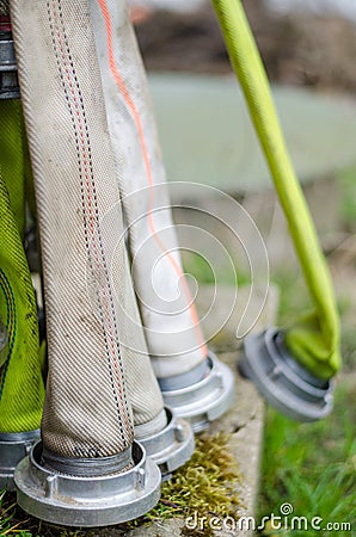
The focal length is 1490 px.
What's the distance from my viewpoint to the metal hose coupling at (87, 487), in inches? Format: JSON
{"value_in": 47.9}
